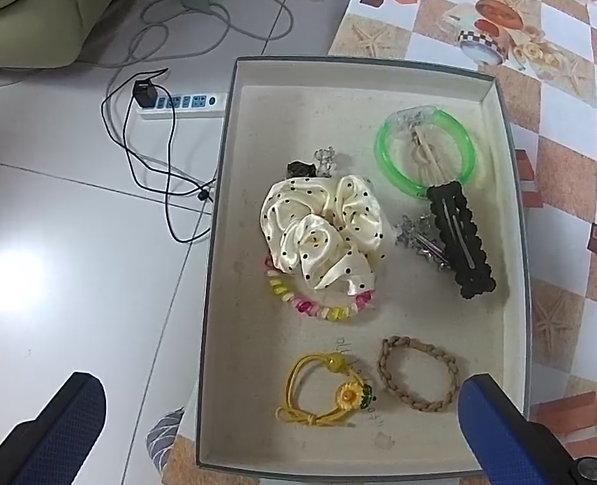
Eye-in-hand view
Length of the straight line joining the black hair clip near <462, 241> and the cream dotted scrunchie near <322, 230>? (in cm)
10.9 centimetres
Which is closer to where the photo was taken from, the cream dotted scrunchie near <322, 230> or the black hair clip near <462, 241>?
the cream dotted scrunchie
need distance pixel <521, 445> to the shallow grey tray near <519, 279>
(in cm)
22.7 centimetres
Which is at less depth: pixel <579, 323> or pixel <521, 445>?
pixel <521, 445>
